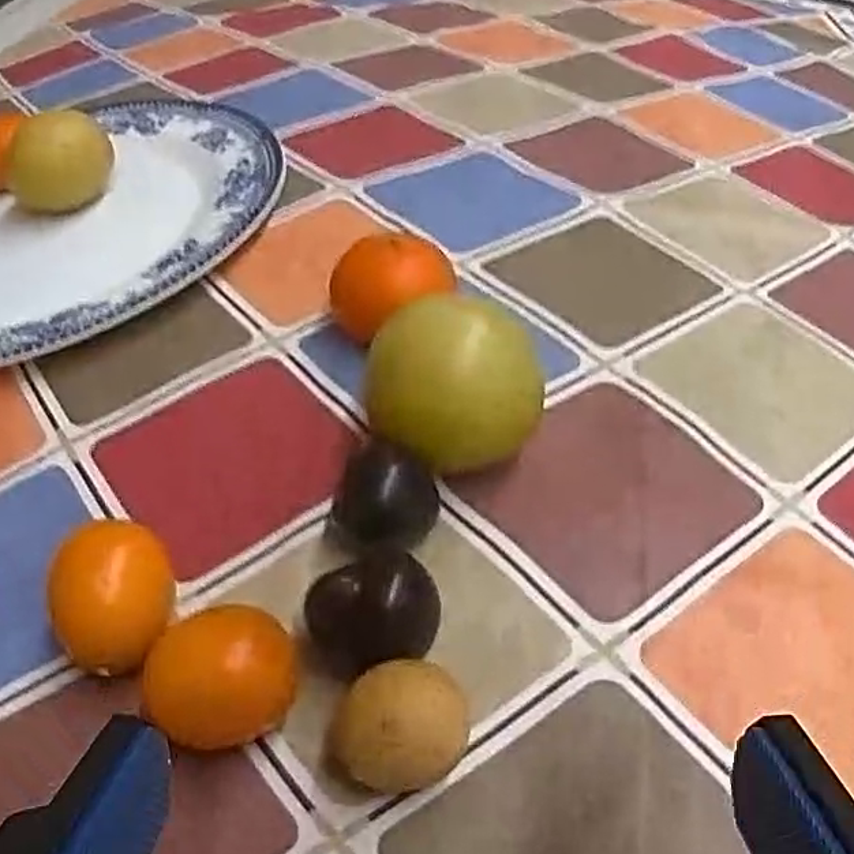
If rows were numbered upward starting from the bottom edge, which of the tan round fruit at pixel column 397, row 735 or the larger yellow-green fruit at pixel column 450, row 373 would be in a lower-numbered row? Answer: The tan round fruit
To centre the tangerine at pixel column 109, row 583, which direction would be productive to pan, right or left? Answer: Left
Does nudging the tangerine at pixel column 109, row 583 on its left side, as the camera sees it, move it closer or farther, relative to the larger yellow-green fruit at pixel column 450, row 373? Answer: Closer
